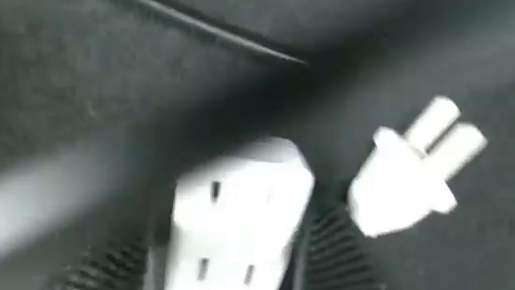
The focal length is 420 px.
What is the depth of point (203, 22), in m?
0.10
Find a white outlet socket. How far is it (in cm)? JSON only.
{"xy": [238, 217], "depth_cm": 10.9}
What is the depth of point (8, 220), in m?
0.12
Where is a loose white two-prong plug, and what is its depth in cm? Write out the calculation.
Location: (407, 178)
Opposite edges: (349, 205), (481, 133)
Apparent span = √((481 - 349)² + (205 - 133)²) = 150 px
Real span ≈ 3.8 cm
Depth = focal length · real span / apparent span = 420 · 3.8 / 150 = 10.6 cm
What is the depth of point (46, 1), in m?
0.09
